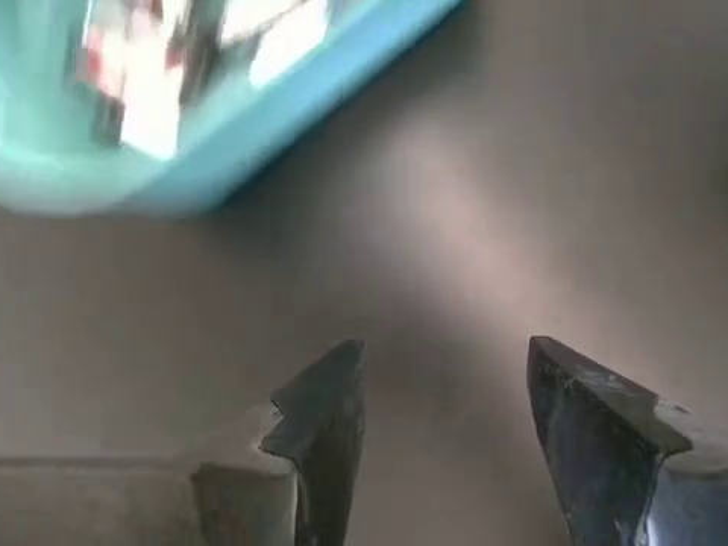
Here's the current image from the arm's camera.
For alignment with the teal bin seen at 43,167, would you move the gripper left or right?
Left.
